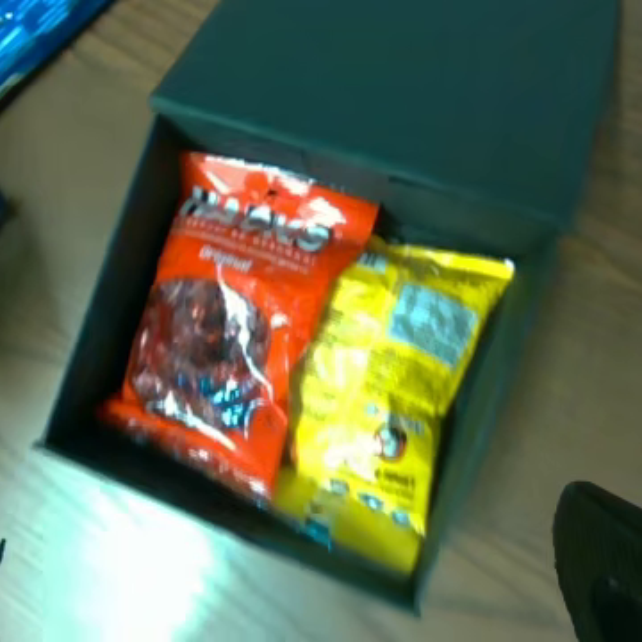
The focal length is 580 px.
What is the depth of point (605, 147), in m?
0.314
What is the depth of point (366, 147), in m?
0.262
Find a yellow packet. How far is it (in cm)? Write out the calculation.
Location: (416, 295)
Edges: (347, 495), (432, 249)
Size in the image = √((432 − 347)² + (495 − 249)²) = 260 px
Physical size ≈ 13.5 cm
Distance from the camera = focal length × physical size / size in the image = 580 × 13.5 / 260 = 30.1 cm
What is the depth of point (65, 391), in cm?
28.9
